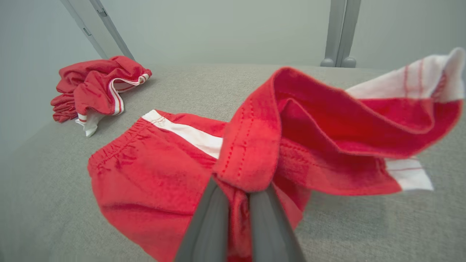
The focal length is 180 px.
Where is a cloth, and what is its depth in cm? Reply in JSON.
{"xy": [96, 79], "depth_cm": 31.2}
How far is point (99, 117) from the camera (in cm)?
29.9
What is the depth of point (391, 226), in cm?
12.5
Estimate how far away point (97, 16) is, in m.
0.718
